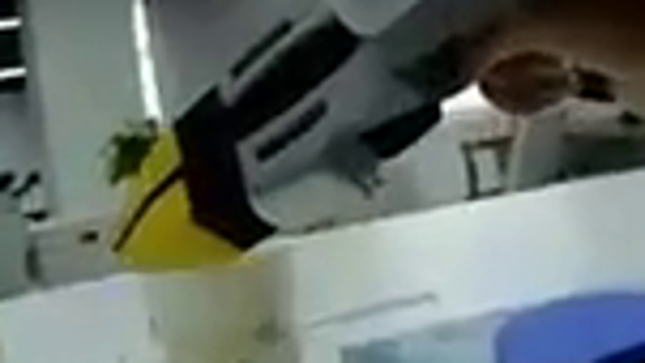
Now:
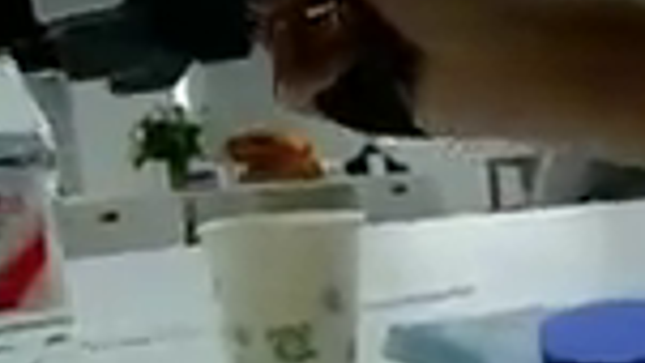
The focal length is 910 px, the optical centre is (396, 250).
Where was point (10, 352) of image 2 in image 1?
out of view
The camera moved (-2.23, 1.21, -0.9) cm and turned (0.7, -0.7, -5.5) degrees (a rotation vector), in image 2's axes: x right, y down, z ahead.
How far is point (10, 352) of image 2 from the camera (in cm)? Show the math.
In image 1: out of view, so can't triangulate
Depth ≈ 29.7 cm
